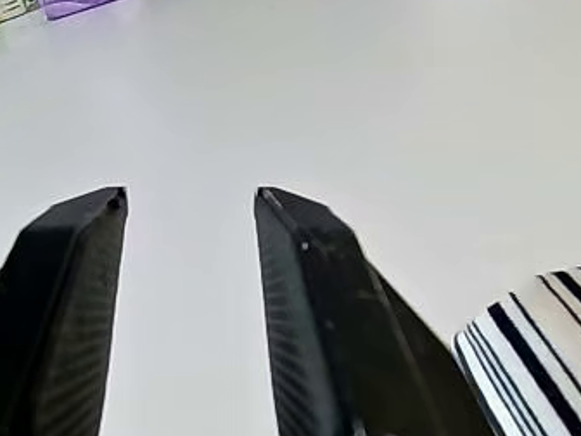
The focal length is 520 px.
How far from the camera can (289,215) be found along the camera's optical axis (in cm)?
8.1

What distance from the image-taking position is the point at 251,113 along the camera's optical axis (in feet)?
1.06

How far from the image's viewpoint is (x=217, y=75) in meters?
0.38

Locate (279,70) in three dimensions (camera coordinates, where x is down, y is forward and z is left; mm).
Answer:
(-104, 362, 8)

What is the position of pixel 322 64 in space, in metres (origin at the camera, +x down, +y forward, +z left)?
(-0.104, 0.355, -0.021)

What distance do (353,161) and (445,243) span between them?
68mm

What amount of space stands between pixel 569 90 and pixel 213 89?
0.685 feet

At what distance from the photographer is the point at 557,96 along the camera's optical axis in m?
0.27

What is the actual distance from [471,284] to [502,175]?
0.06 meters

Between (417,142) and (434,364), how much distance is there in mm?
212

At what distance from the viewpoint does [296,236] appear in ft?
0.24

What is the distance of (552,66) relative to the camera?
295mm

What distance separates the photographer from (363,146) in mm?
270

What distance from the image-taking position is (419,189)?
0.24 metres

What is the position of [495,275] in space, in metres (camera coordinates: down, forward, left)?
(0.019, 0.196, -0.069)

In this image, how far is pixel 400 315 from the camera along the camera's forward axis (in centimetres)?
6.7
